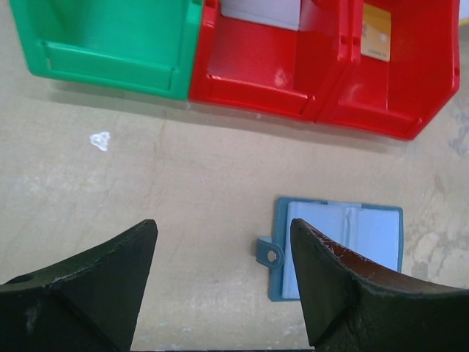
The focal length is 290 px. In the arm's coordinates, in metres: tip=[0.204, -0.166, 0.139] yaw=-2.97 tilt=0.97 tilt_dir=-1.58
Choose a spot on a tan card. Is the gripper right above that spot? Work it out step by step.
Tan card: pixel (377, 18)
Going straight down, the gripper lands at: (194, 220)
Offset right in the image ≈ 0.210 m
Offset up in the image ≈ 0.234 m
Image right, in the arm's axes = (cos(yaw), sin(yaw)) = (cos(-2.97), sin(-2.97)) = (-0.985, -0.171)
Image up, in the arm's axes = (-sin(yaw), cos(yaw)) = (0.171, -0.985)
Move = offset right · image right + offset up · image up = 0.210 · (-0.985, -0.171) + 0.234 · (0.171, -0.985) = (-0.167, -0.266) m
Goal = tip + move = (0.204, -0.166) + (-0.167, -0.266) = (0.037, -0.432) m
Distance to move = √((-0.167)² + (-0.266)²) = 0.314 m
Lined up (within 0.02 m)? 0.314 ≥ 0.02, so no
